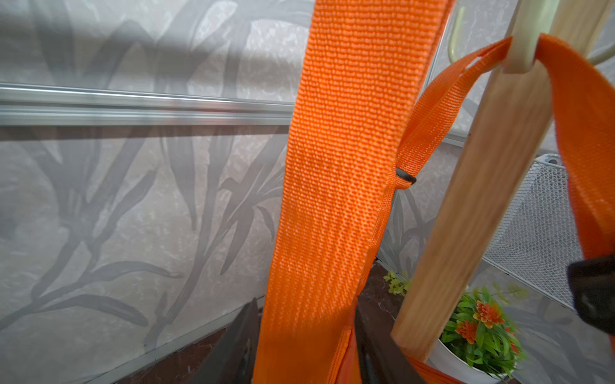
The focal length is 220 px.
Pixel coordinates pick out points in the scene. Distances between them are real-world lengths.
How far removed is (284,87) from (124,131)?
8.93 inches

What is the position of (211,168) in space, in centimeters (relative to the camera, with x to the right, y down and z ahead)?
(-14.7, -3.3, 33.7)

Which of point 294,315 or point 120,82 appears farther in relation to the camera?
point 120,82

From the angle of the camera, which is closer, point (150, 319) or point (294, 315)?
point (294, 315)

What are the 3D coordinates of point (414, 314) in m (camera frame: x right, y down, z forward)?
(0.133, 0.142, 0.263)

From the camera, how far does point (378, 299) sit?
1.717ft

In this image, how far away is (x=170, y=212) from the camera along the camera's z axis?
32.6cm

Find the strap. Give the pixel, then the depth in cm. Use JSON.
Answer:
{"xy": [332, 166], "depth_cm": 7.7}

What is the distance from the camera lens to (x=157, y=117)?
0.822 feet

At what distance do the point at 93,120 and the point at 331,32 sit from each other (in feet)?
0.89

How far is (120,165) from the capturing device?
10.59 inches

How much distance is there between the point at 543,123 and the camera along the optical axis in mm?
156

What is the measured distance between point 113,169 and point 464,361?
537 millimetres

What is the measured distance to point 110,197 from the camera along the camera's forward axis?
0.907 feet

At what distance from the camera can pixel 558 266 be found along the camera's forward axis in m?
0.39

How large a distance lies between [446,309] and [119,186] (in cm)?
41.3

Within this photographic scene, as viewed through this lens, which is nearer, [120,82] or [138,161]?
[120,82]

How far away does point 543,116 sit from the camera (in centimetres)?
15.5
